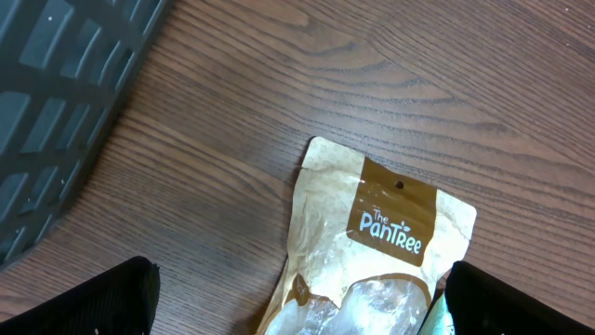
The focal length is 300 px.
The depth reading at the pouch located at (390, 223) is 21.8 cm.
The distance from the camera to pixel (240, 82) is 22.7 cm.
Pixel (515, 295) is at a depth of 7.0 cm.
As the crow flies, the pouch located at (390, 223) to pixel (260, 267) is 10.7 cm.
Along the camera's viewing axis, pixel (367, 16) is 23.2 cm out.
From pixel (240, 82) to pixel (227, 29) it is 4.0 cm.
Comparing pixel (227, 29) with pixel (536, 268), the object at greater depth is pixel (536, 268).
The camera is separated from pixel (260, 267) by 24.1 cm.
